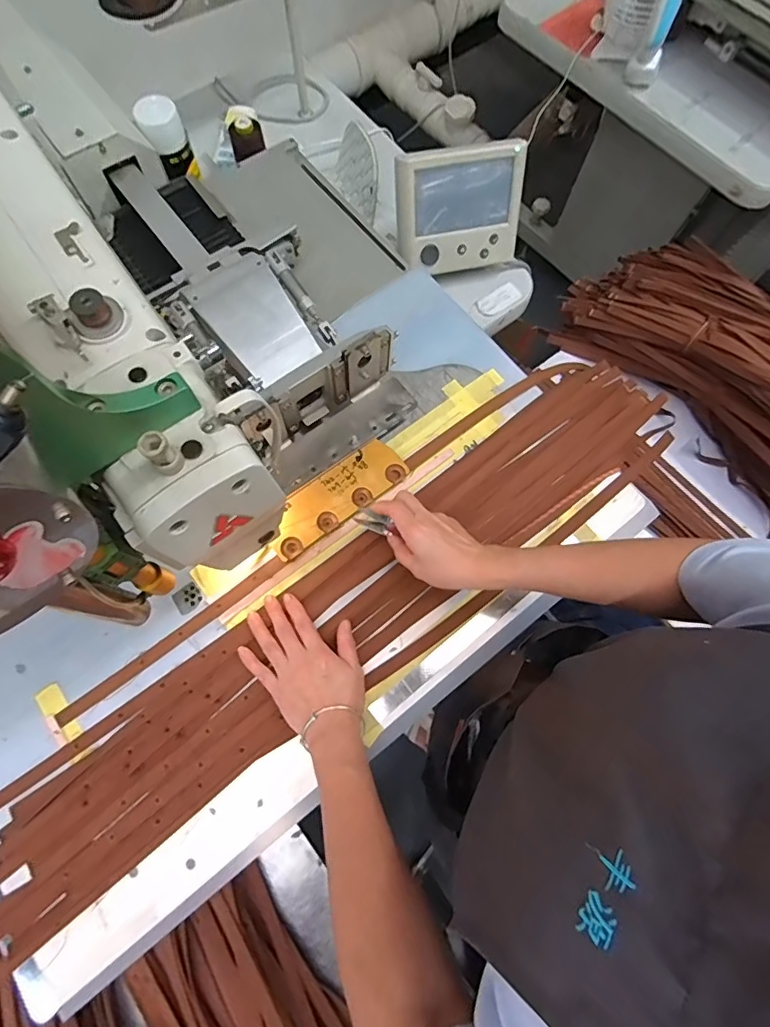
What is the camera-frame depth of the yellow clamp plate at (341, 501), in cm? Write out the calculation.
Opposite edges: (272, 547), (399, 456)
Real size parallel to the image plane ≈ 18.3 cm
Size in pixels = √((399 − 272)² + (547 − 456)²) = 156 px
Focal length ≈ 490 px
Distance = focal length × real size ÷ size in pixels = 490 × 18.3 ÷ 156 = 57.5 cm
